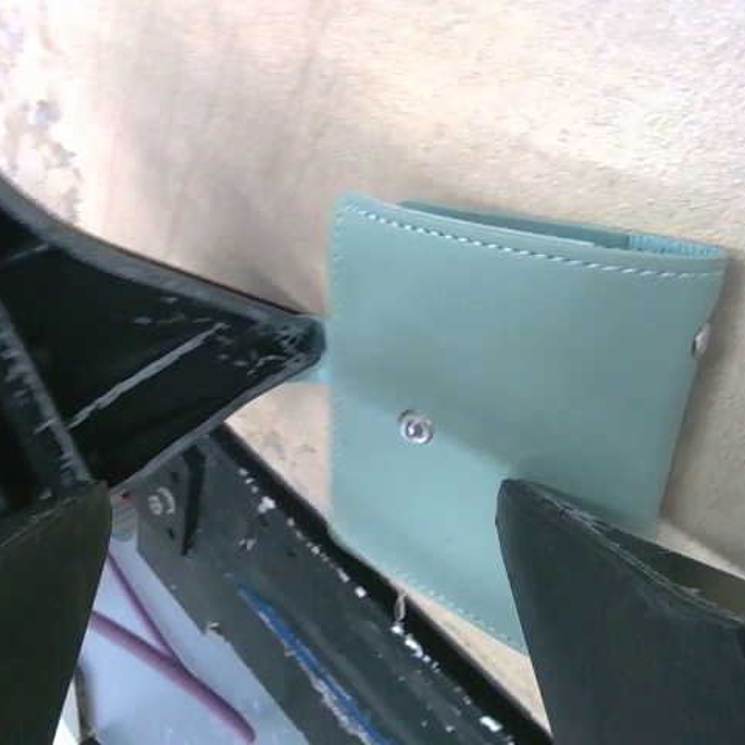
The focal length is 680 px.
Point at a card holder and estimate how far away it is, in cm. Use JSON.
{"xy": [517, 322], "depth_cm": 13.2}
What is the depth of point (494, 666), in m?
0.207
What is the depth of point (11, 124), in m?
0.339
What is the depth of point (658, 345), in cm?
12.0
